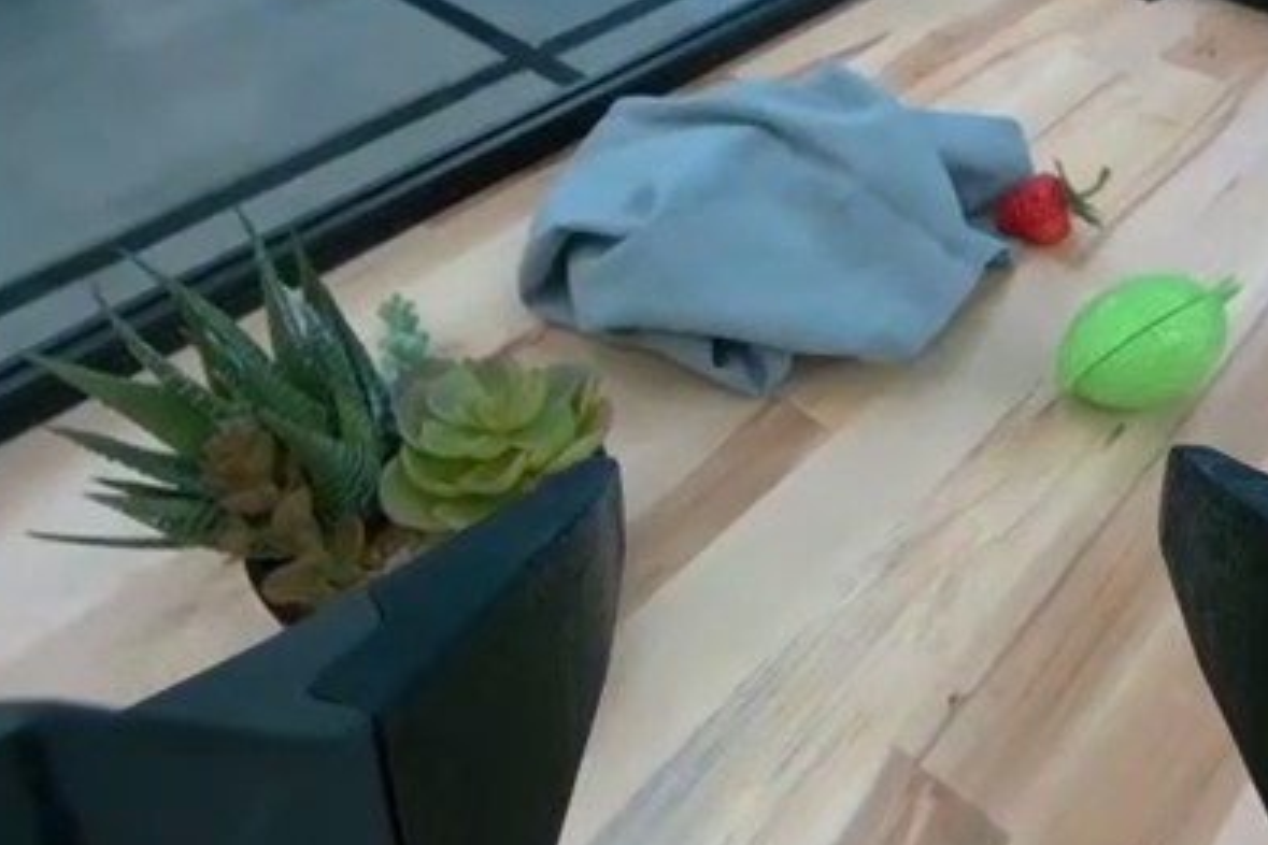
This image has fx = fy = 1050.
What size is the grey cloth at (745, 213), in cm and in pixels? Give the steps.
Real size ≈ 18.8 cm
Edge pixels: (571, 158), (974, 287)
Size in the image = √((974 - 571)² + (287 - 158)²) = 423 px
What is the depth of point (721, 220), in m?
0.41
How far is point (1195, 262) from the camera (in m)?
0.49
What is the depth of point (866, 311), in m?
0.41
